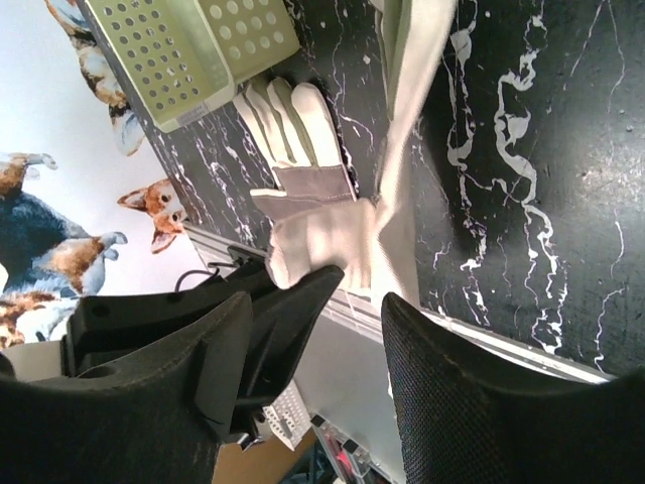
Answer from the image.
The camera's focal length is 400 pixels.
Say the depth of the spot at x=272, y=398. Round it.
approximately 21 centimeters
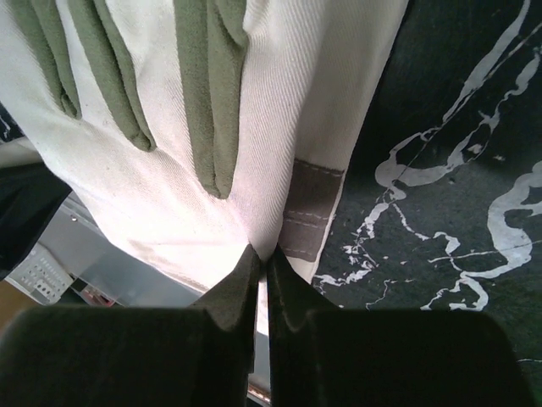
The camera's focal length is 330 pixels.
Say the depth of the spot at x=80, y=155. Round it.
approximately 15 centimeters
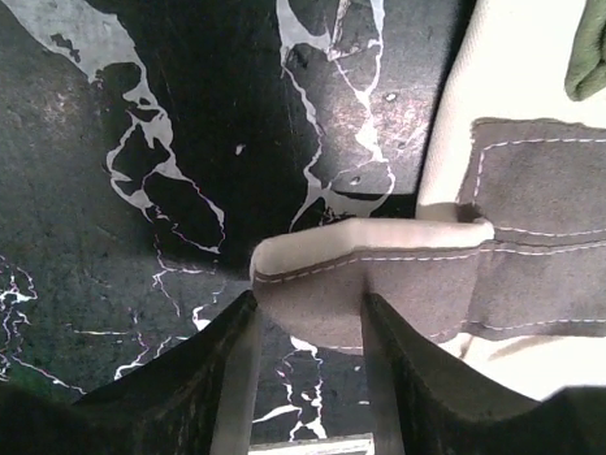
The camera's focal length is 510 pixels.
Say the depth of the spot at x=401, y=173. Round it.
approximately 14 centimeters
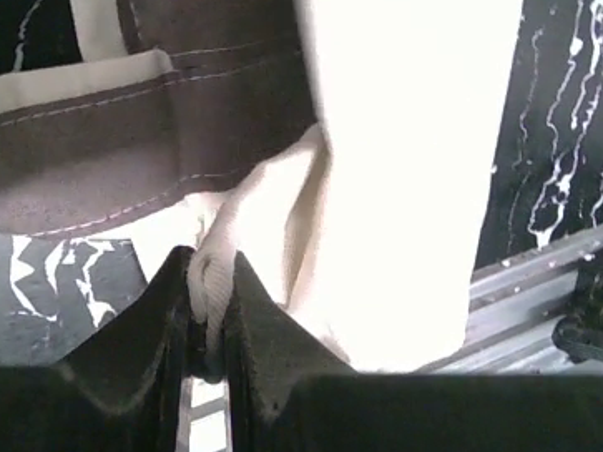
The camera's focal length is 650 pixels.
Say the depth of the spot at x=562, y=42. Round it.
approximately 28 centimeters
